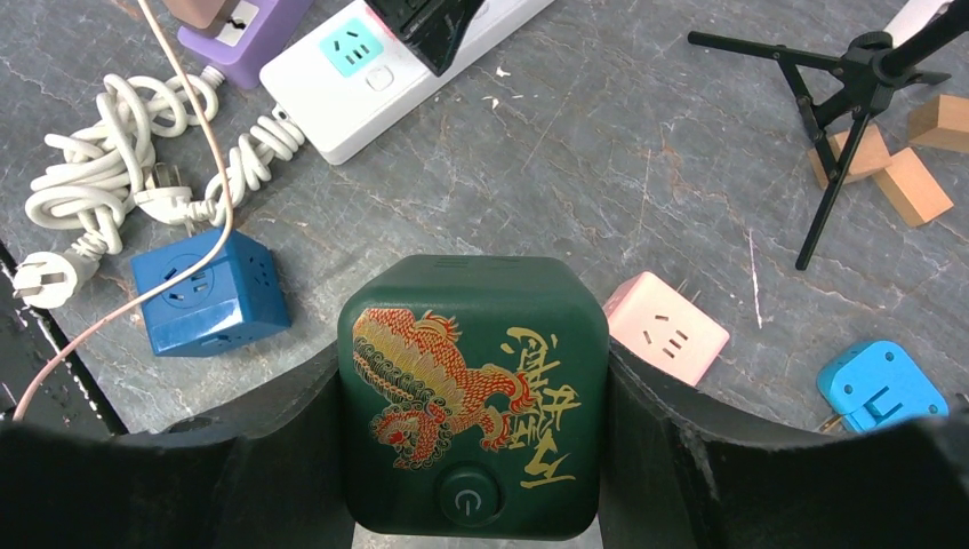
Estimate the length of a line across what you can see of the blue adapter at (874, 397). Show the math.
Real size ≈ 5.9 cm
Edge pixels: (842, 420), (918, 367)
Apparent size = √((918 − 842)² + (420 − 367)²) = 93 px
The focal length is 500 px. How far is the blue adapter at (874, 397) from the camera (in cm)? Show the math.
Distance from the camera = focal length × real size / apparent size = 500 × 5.9 / 93 = 31.7 cm
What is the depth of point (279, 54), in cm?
36.7
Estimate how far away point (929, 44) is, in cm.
25.9
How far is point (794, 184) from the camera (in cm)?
35.0
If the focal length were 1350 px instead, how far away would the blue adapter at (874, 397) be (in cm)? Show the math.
Distance from the camera = focal length × real size / apparent size = 1350 × 5.9 / 93 = 85.6 cm
